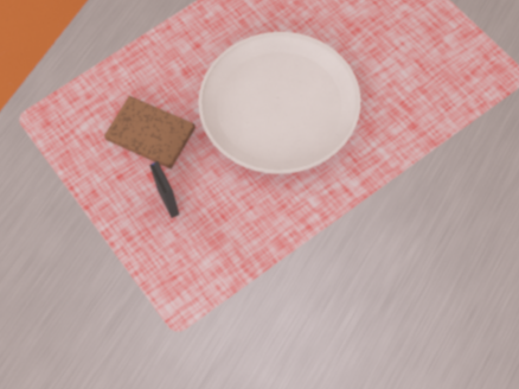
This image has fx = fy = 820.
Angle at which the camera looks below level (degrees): 66
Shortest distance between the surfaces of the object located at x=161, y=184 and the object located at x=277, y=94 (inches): 2
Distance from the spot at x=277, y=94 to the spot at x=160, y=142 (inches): 4
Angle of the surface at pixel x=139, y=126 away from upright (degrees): 90
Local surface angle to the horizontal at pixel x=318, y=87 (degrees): 0
